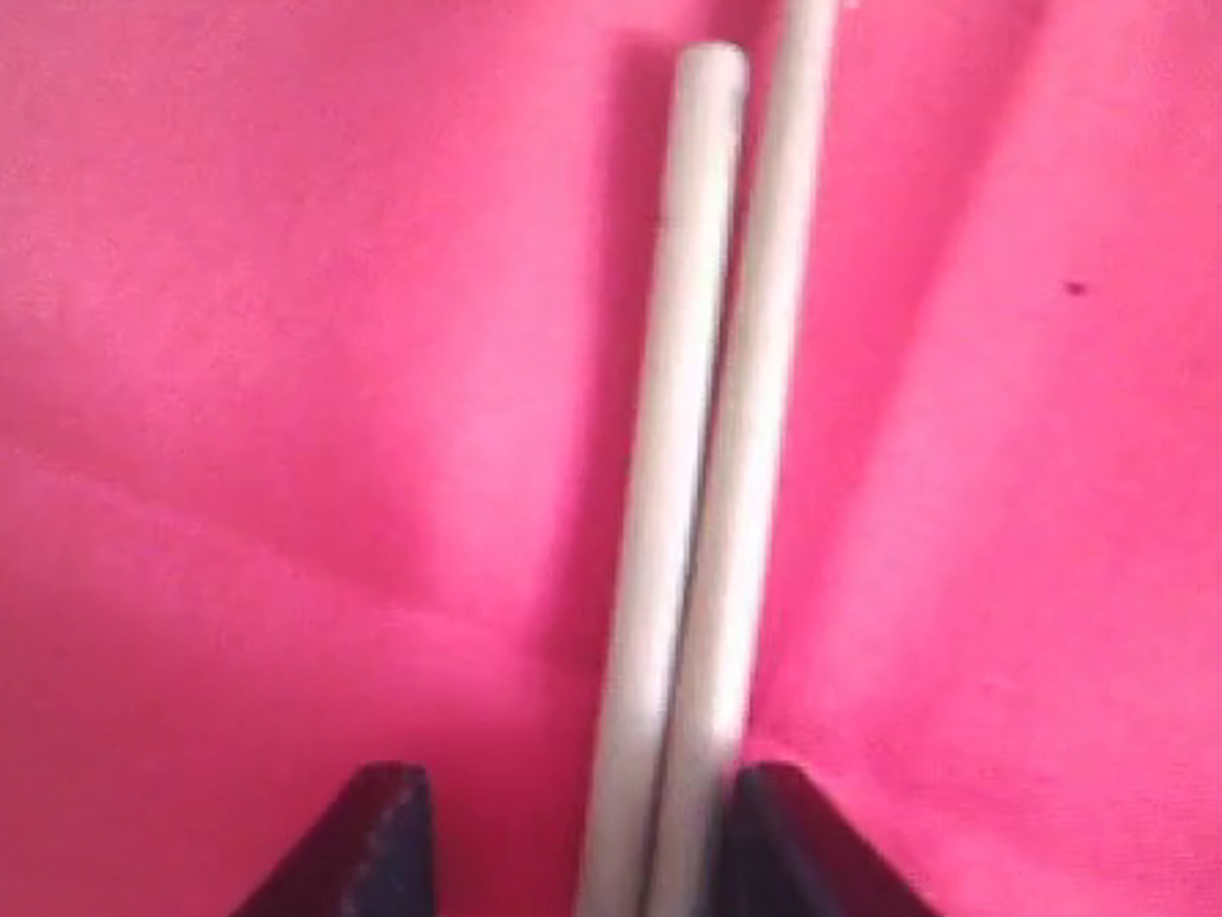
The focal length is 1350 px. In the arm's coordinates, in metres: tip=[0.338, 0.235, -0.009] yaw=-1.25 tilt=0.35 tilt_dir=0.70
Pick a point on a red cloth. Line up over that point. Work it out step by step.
Red cloth: at (179, 240)
Spot straight below the gripper: (592, 867)
Error right in the image ≈ -0.042 m
Error up in the image ≈ 0.056 m
Image right, in the arm's axes = (cos(yaw), sin(yaw)) = (cos(-1.25), sin(-1.25)) = (0.315, -0.949)
Image up, in the arm's axes = (-sin(yaw), cos(yaw)) = (0.949, 0.315)
Move = error right × image right + error up × image up = -0.042 × (0.315, -0.949) + 0.056 × (0.949, 0.315) = (0.040, 0.057) m
Goal = tip + move = (0.338, 0.235) + (0.040, 0.057) = (0.378, 0.292) m
Length of the move = √(0.040² + 0.057²) = 0.070 m
Lined up to begin with (within 0.02 m)? 0.070 ≥ 0.02, so no
